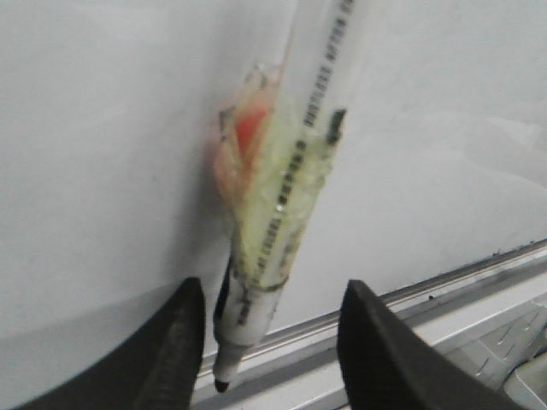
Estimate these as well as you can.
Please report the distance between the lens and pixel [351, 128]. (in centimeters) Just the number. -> 12
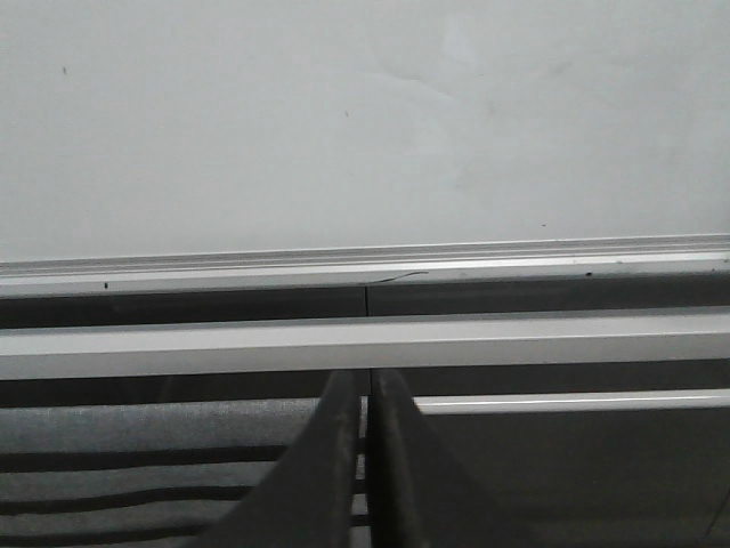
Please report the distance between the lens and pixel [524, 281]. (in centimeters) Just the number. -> 27
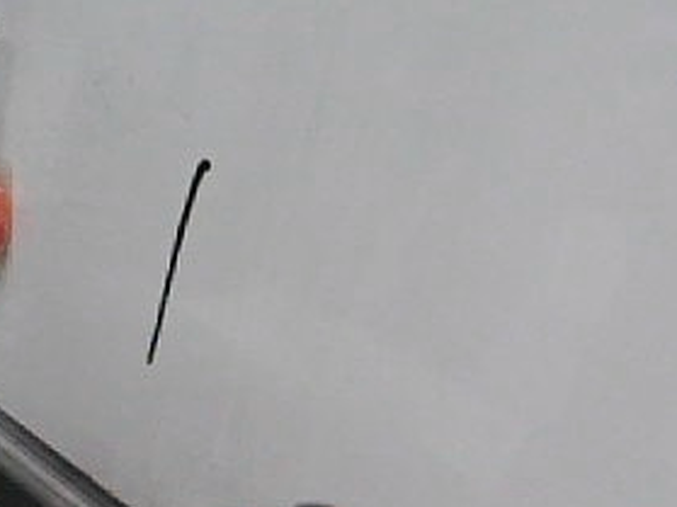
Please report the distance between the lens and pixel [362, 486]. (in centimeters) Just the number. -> 32
